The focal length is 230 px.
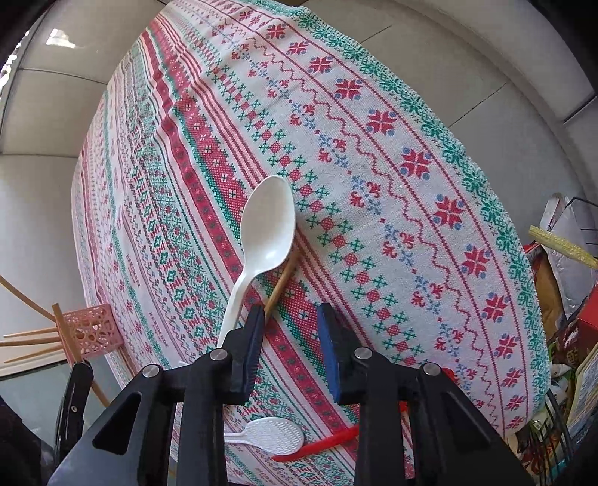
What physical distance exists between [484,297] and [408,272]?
0.047 m

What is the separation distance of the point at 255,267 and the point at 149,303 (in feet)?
0.507

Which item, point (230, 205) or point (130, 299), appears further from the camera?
point (130, 299)

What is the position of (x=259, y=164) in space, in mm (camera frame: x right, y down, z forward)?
(-20, -54, 133)

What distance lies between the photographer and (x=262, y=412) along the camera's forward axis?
0.155 meters

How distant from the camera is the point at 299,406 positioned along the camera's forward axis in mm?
139

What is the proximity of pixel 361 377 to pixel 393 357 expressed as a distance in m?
0.058

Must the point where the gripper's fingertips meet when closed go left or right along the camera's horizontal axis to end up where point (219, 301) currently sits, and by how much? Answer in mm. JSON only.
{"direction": "left", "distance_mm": 54}

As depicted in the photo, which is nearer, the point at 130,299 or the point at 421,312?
the point at 421,312

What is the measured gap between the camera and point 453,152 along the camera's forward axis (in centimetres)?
8.7

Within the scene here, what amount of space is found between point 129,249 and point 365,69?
27.5 cm

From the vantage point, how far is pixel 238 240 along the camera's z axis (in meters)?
0.145

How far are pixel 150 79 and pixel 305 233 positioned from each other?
11.68 inches

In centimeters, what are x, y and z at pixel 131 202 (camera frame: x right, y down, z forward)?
(-17.6, -5.5, 20.3)

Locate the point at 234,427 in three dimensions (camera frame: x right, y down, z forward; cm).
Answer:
(-5.6, 17.3, 17.4)

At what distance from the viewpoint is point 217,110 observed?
144 millimetres

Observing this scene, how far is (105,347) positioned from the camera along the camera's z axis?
0.744 ft

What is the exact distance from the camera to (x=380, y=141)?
102 mm

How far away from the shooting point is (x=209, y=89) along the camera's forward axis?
0.146m

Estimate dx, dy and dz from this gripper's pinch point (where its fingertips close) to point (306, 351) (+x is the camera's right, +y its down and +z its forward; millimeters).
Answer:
(8, 25, 4)

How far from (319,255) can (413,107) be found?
0.099 meters

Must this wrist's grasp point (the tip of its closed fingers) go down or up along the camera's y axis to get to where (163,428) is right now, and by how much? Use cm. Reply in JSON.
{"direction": "down", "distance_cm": 1.8}

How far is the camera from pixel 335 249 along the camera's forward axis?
120mm

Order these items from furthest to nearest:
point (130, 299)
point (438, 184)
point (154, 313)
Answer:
point (130, 299) > point (154, 313) > point (438, 184)

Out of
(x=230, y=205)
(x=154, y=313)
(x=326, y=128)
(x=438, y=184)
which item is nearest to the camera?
(x=438, y=184)

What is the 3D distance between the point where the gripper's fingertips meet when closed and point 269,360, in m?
0.044
